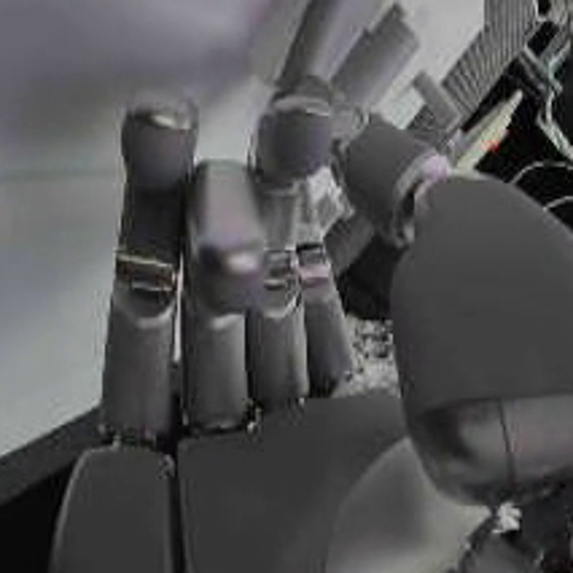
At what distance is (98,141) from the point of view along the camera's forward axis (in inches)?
4.33

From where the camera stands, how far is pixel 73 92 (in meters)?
0.090

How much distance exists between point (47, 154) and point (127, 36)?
4.0cm

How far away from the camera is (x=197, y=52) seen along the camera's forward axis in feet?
0.357

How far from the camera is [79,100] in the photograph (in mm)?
94

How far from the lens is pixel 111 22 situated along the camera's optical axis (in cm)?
8.2

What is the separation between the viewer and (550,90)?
85.0 centimetres

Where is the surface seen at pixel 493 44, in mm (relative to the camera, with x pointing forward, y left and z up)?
(359, -262, 242)

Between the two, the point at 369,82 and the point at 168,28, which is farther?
the point at 369,82

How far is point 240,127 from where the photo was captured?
0.156 meters

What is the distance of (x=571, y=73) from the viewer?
87.7cm

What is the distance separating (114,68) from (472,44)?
0.354 m

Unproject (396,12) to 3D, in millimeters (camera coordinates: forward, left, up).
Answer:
(127, -45, 92)

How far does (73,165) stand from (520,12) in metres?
0.508

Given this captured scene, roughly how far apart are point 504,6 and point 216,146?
352mm

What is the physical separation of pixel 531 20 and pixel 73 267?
0.627m

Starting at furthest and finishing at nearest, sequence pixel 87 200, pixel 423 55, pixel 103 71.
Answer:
pixel 423 55 → pixel 87 200 → pixel 103 71

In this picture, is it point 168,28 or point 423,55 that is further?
point 423,55

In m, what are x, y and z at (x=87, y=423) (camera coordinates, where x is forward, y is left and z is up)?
(0.324, 0.192, -0.111)

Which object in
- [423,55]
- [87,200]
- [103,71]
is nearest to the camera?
[103,71]

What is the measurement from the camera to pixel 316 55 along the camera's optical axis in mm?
118

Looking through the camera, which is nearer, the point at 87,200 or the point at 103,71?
the point at 103,71

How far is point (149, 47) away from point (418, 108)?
0.964 ft
